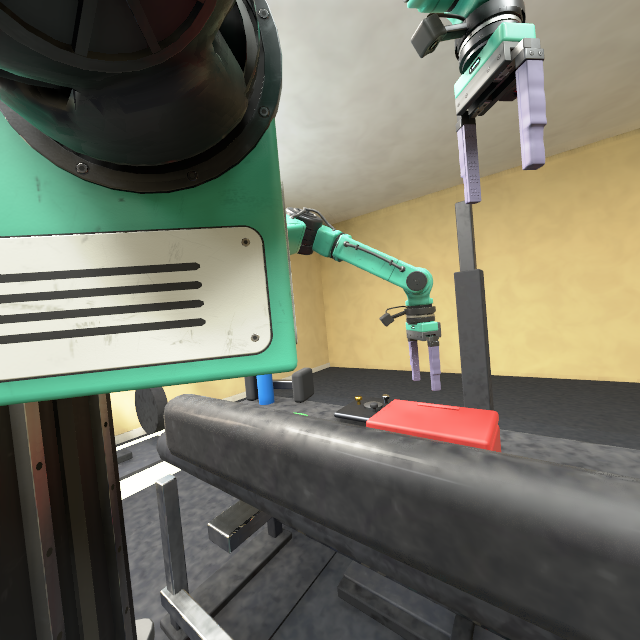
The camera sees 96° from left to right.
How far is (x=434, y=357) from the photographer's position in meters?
0.616

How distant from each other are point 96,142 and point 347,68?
8.995 feet

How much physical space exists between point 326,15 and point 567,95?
8.021 feet

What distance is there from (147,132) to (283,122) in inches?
123.54

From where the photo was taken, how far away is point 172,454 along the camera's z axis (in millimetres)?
968

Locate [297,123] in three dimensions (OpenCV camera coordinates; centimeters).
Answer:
(-21.2, -185.3, 269.7)

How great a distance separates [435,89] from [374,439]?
3012 mm

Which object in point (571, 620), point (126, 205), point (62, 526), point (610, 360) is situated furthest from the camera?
point (610, 360)

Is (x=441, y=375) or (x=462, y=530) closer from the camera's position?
(x=462, y=530)

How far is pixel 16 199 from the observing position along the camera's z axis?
0.375 ft

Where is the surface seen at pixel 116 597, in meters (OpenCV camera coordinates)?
(-0.190, 0.259, 0.267)

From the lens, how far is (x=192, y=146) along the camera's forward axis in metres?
0.110

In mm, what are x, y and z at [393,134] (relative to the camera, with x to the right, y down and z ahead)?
(774, -1952, 3010)

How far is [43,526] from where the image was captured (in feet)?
0.633

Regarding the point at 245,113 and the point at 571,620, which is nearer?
the point at 245,113

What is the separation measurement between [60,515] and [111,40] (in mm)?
303

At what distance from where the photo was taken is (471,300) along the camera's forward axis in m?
1.416

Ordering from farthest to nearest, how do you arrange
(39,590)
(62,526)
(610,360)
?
(610,360) → (62,526) → (39,590)

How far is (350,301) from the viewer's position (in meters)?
5.823

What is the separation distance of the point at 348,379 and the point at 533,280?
3113 mm

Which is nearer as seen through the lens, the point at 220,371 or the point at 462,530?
the point at 220,371

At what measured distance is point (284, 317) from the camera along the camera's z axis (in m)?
0.130

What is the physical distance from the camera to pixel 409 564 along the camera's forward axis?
18.75 inches
